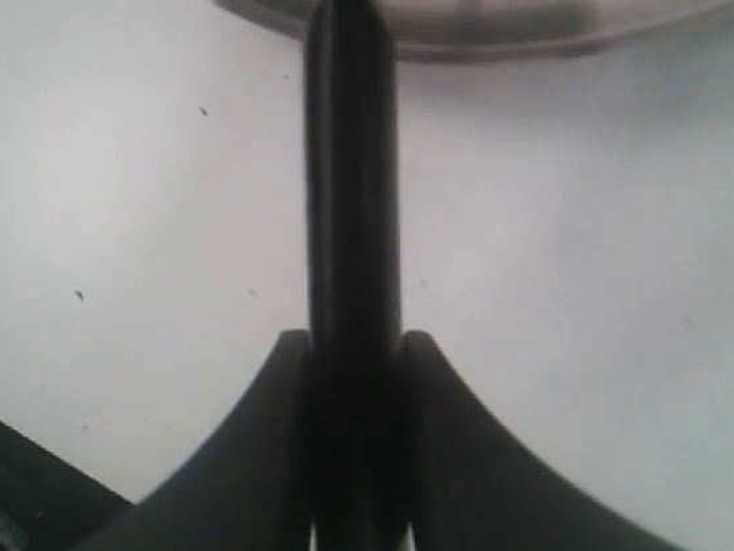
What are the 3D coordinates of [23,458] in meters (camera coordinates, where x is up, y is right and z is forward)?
(-0.074, -0.139, 0.267)

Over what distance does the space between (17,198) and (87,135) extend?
3.5cm

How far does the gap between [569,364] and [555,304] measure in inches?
0.72

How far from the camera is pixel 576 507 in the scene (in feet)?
0.221

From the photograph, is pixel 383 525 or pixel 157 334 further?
pixel 157 334

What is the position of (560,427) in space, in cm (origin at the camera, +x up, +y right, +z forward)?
(-4.2, 5.4, 19.0)

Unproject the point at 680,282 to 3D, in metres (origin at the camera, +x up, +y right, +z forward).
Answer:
(-0.002, 0.076, 0.164)

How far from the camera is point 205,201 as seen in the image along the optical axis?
0.185 m

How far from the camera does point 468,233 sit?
0.560ft

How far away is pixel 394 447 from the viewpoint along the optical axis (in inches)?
3.98

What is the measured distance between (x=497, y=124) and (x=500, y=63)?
14mm

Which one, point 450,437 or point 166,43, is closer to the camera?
point 450,437

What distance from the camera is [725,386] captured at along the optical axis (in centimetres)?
17.3

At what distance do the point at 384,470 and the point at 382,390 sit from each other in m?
0.012

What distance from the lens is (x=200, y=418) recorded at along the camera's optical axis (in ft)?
0.726

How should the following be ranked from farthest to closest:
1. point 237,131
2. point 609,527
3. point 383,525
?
point 237,131 > point 383,525 > point 609,527

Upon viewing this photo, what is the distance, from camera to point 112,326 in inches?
8.37

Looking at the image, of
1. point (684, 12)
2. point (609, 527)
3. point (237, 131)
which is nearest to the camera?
point (609, 527)

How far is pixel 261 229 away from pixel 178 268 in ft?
0.103

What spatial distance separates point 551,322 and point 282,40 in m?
0.101

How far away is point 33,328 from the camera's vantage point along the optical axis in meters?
0.221

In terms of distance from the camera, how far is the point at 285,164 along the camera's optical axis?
0.174 metres

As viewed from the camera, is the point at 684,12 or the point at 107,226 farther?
the point at 107,226
